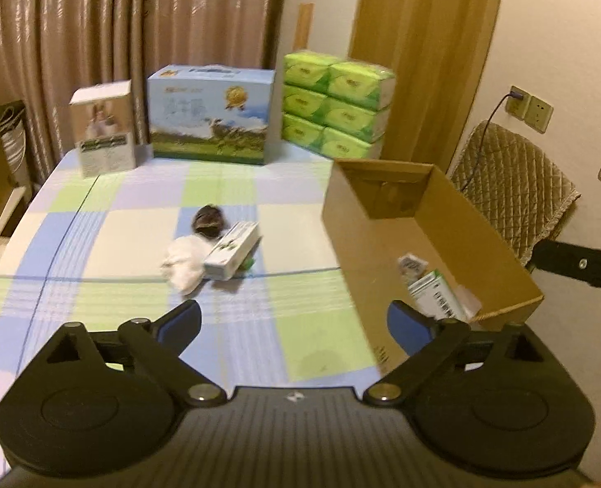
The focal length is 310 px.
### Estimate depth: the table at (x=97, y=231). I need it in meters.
0.456 meters, roughly.

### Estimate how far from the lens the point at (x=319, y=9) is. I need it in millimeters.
The camera is 784 millimeters from the point at (x=319, y=9).

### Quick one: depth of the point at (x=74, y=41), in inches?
It's 35.9 inches away.

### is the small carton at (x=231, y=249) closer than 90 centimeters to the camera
Yes.

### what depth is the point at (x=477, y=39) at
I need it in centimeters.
That's 69.0 centimeters.

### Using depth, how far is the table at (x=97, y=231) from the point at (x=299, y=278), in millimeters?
360 millimeters

